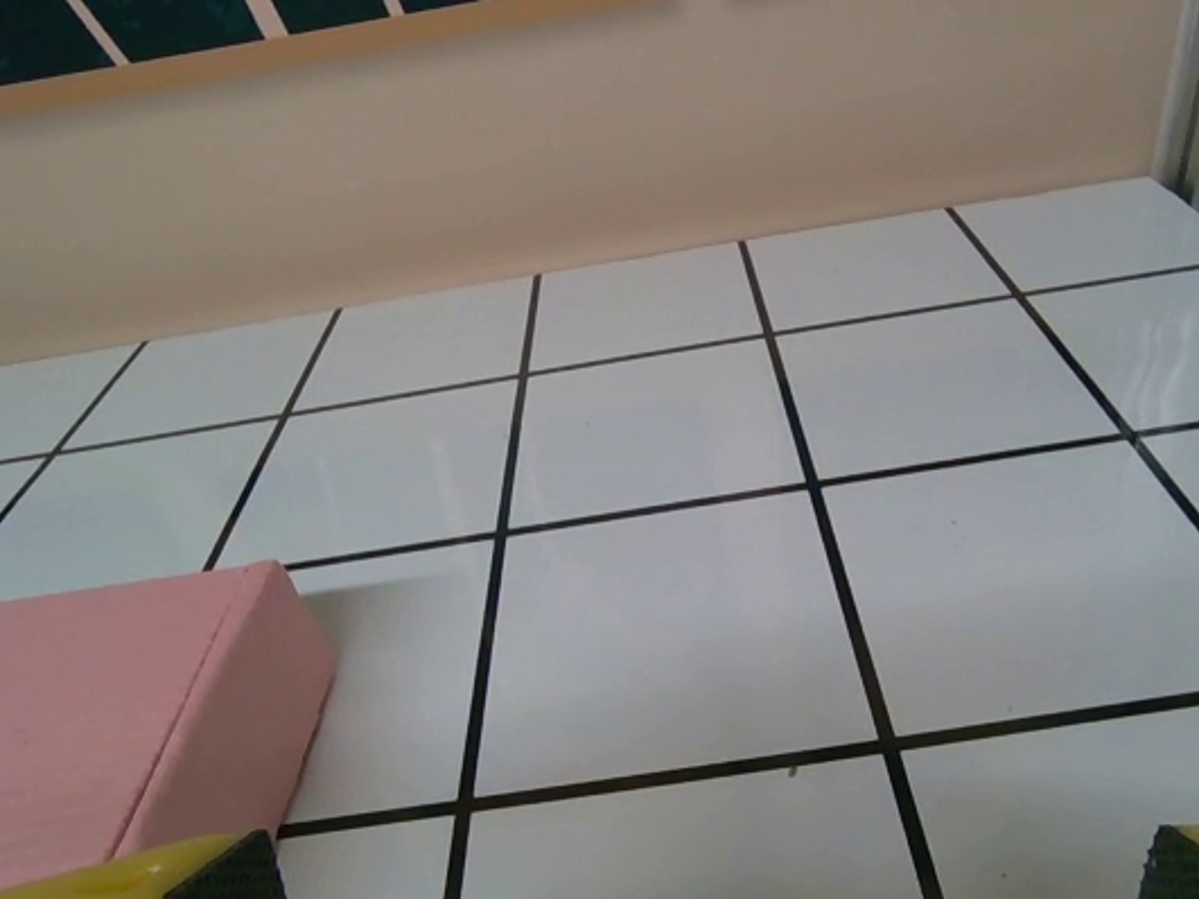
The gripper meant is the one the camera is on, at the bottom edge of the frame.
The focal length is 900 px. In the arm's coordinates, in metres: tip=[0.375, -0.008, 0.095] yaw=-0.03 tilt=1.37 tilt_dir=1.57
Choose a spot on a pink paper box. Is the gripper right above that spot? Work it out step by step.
Pink paper box: at (104, 723)
Where the gripper would land: below the picture
Error right in the picture ≈ -0.132 m
Error up in the picture ≈ 0.071 m
Picture right, in the arm's axes = (cos(yaw), sin(yaw)) = (cos(-0.03), sin(-0.03)) = (1.000, -0.030)
Picture up, in the arm's axes = (-sin(yaw), cos(yaw)) = (0.030, 1.000)
Move = error right × picture right + error up × picture up = -0.132 × (1.000, -0.030) + 0.071 × (0.030, 1.000) = (-0.130, 0.075) m
New position = tip + move = (0.375, -0.008) + (-0.130, 0.075) = (0.245, 0.067) m
Distance to move = √((-0.130)² + 0.075²) = 0.150 m
Lined up (within 0.02 m)? 0.150 ≥ 0.02, so no
